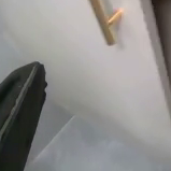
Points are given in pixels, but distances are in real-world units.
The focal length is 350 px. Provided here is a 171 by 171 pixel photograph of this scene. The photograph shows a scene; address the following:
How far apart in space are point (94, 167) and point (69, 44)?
0.49 m

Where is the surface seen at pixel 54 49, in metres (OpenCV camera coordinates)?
(-0.054, -0.065, 0.668)

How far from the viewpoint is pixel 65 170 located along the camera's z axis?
101.6 cm

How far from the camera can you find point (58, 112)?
106.2 cm

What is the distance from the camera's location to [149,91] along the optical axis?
1.735ft

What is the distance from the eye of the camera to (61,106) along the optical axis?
1.04m

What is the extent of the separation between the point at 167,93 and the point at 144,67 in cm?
7.1

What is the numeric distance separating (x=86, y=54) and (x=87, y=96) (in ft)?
0.67

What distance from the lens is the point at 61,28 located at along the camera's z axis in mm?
561

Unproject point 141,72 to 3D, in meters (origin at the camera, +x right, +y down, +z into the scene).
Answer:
(0.079, -0.018, 0.490)

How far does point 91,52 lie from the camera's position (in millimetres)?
555

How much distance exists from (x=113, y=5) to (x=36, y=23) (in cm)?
24.3

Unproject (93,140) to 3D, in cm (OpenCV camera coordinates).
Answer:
(2.5, 15.8, 103.7)

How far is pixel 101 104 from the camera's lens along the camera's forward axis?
753 millimetres

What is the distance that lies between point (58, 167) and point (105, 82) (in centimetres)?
48.3

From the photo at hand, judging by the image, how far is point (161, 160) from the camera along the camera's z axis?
2.584 ft

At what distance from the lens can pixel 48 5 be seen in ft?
1.71
